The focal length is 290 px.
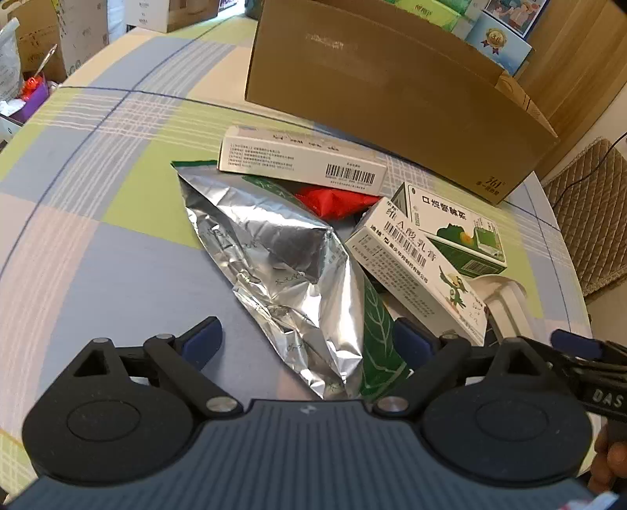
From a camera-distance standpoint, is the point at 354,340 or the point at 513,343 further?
the point at 354,340

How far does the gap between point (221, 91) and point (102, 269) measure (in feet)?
0.77

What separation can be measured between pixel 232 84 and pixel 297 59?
102 mm

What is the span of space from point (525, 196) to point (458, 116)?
245 mm

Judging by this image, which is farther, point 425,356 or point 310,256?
point 310,256

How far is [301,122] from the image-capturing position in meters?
0.29

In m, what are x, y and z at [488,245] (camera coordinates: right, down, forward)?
(0.163, -0.004, 0.229)

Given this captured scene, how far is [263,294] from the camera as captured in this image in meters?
0.16

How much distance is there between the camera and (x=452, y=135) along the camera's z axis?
26.1cm

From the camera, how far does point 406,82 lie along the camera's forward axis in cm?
22.8

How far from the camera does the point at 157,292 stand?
163 millimetres

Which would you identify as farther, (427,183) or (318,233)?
(427,183)

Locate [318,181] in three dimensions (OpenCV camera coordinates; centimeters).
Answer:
(0.8, -4.8, 20.3)

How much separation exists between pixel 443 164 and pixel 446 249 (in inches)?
5.06

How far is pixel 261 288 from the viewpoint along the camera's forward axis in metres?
0.16

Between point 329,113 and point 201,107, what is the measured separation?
0.13m

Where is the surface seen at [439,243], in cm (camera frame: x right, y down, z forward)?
(10.4, -0.5, 21.5)

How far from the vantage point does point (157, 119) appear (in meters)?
0.24

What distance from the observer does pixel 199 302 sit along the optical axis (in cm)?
16.8

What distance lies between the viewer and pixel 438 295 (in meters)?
0.17

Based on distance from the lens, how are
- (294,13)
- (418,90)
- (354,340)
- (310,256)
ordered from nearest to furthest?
(354,340), (310,256), (294,13), (418,90)

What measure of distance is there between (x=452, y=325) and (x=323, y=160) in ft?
0.48

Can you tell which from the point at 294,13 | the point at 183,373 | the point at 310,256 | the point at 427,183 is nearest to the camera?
the point at 183,373
